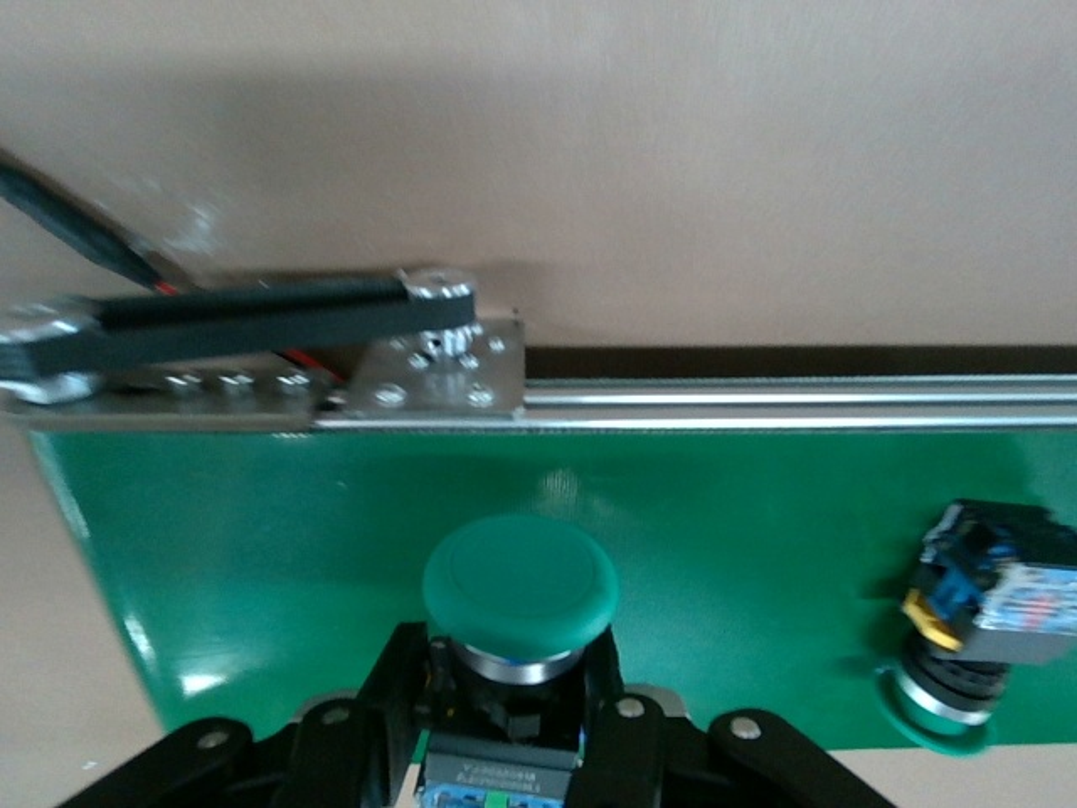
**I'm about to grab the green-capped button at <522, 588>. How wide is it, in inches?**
roughly 1.6 inches

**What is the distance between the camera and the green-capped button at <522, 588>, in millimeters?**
roughly 135 millimeters

